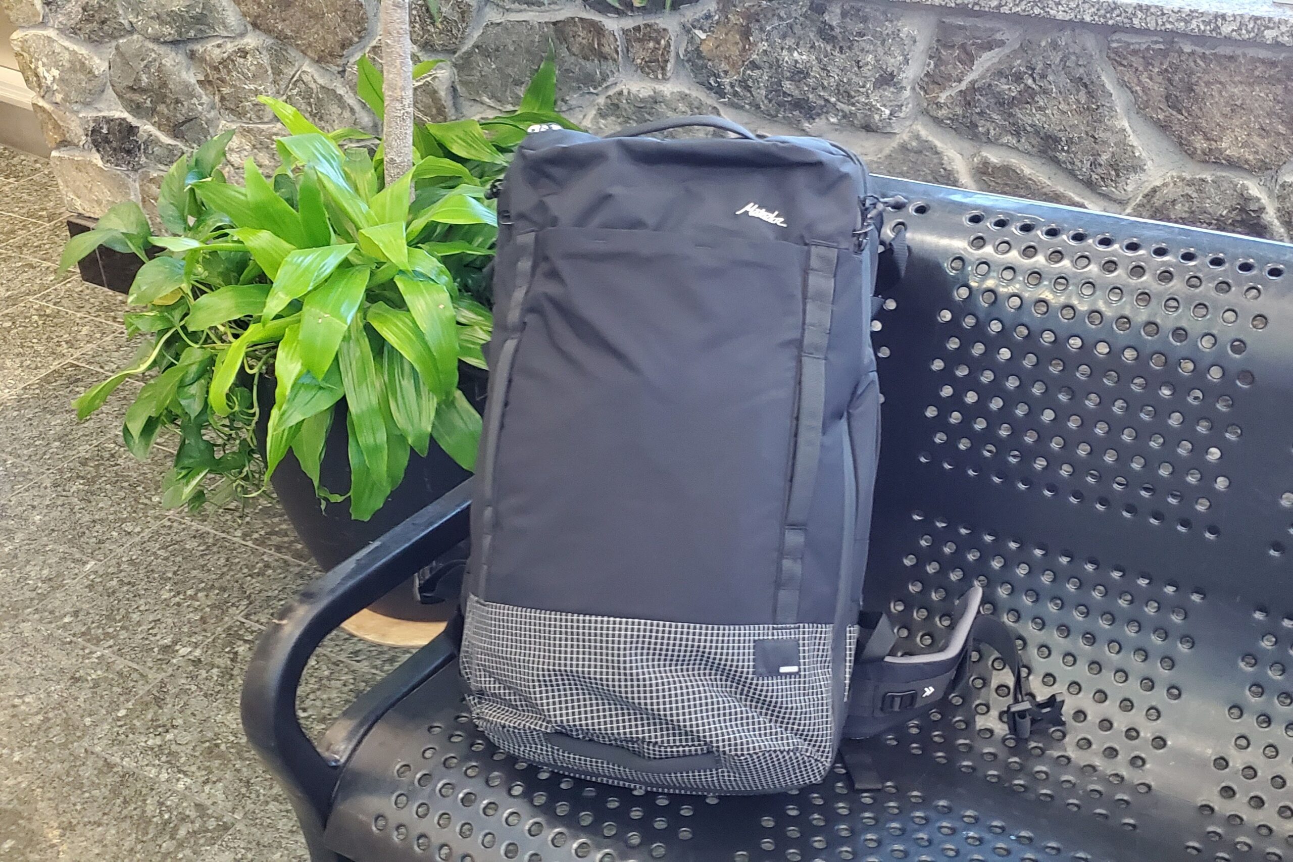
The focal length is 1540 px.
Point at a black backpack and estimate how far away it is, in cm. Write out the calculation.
Location: (688, 469)
Opposite edges: (673, 123), (703, 790)
Apparent size = √((703 - 673)² + (790 - 123)²) = 668 px
Real size ≈ 56.3 cm
Distance from the camera = focal length × real size / apparent size = 1540 × 56.3 / 668 = 129.8 cm
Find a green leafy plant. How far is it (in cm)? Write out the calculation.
Location: (314, 303)
Opposite edges: (132, 450), (551, 101)
Apparent size = √((551 - 132)² + (450 - 101)²) = 545 px
Real size ≈ 57.8 cm
Distance from the camera = focal length × real size / apparent size = 1540 × 57.8 / 545 = 163.3 cm
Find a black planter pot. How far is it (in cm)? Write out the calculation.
Location: (398, 507)
Opposite edges: (266, 380), (453, 610)
Apparent size = √((453 - 266)² + (610 - 380)²) = 296 px
Real size ≈ 34.6 cm
Distance from the camera = focal length × real size / apparent size = 1540 × 34.6 / 296 = 180.0 cm
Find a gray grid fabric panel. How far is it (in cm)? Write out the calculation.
Location: (654, 693)
Opposite edges: (460, 662), (837, 724)
Apparent size = √((837 - 460)² + (724 - 662)²) = 382 px
Real size ≈ 31.7 cm
Distance from the camera = focal length × real size / apparent size = 1540 × 31.7 / 382 = 127.8 cm
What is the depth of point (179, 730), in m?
1.823
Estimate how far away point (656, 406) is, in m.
1.285
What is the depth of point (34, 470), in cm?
226.1
